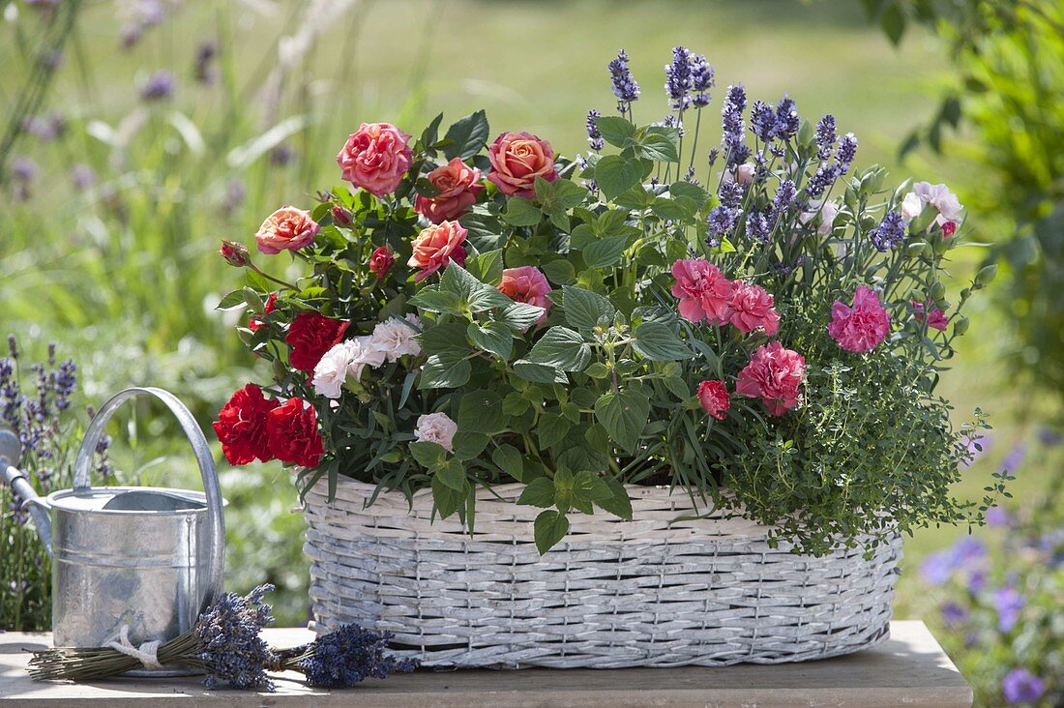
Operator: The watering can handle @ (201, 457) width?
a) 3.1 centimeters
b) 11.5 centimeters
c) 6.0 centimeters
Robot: b) 11.5 centimeters
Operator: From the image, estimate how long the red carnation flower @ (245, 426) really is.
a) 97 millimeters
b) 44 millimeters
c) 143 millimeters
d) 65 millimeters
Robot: d) 65 millimeters
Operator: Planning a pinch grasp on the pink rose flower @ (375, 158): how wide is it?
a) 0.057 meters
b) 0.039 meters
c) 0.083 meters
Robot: a) 0.057 meters
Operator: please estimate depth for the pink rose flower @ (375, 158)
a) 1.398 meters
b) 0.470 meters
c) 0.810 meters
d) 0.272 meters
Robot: a) 1.398 meters
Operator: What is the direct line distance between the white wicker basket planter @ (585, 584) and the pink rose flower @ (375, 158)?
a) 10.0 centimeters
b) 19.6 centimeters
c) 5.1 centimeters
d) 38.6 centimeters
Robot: d) 38.6 centimeters
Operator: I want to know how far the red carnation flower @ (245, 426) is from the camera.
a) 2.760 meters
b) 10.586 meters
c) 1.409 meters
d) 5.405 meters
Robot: c) 1.409 meters
